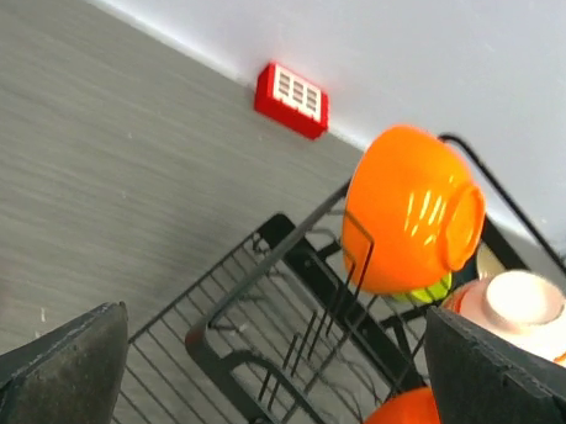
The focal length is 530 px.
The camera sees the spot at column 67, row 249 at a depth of 46.9 cm.
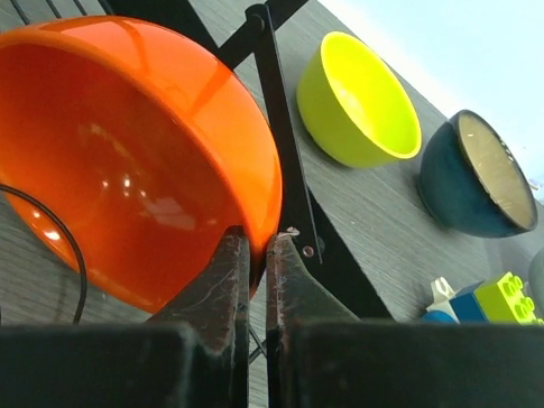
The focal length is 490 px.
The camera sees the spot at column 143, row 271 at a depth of 18.8 cm.
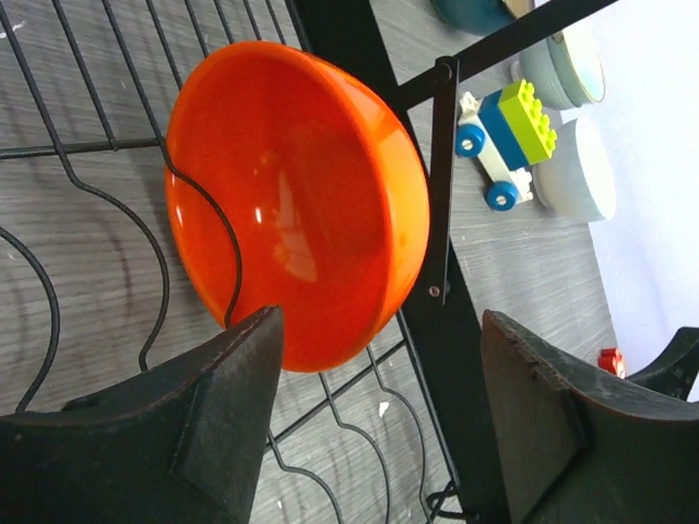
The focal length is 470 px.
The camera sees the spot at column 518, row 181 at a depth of 42.7 cm.
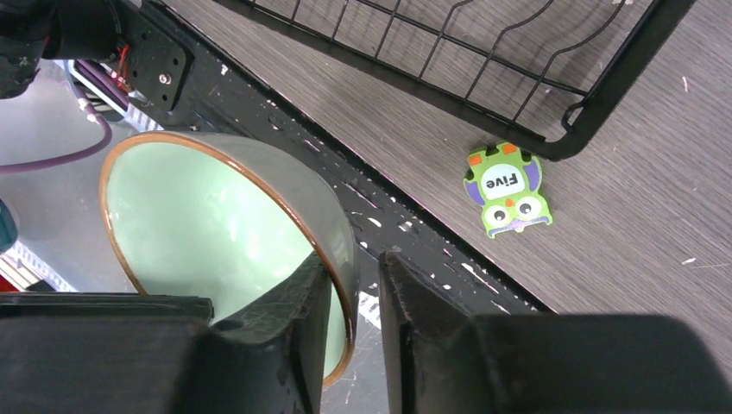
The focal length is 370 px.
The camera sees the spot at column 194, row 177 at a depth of 15.4 cm.
